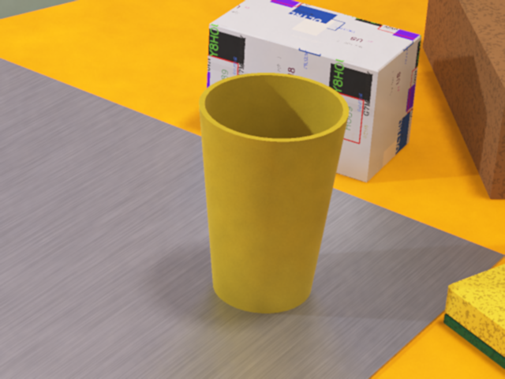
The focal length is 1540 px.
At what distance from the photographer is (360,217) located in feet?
2.965

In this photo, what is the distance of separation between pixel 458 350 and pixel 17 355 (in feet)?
0.739

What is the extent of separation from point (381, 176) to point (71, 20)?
29.9 centimetres

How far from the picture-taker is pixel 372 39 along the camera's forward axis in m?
0.943

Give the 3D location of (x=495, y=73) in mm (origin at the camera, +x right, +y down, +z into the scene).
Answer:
(145, -70, 920)

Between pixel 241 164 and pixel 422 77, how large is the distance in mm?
344

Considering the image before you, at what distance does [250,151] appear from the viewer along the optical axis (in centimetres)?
75.5

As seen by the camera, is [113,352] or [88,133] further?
[88,133]

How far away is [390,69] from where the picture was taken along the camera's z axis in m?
0.922

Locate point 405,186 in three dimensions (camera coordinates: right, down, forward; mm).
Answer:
(93, -2, 942)

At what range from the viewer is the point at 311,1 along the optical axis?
1.182 meters

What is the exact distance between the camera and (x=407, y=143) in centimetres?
98.8

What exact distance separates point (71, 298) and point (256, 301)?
9.8 cm

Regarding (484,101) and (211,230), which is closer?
(211,230)

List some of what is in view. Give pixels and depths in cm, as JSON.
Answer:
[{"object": "cup", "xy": [268, 184], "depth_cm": 76.4}]

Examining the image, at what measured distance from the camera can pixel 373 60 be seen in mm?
916

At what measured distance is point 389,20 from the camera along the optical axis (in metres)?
1.159

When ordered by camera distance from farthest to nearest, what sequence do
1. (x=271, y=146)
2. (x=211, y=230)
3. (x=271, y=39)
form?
(x=271, y=39) > (x=211, y=230) > (x=271, y=146)
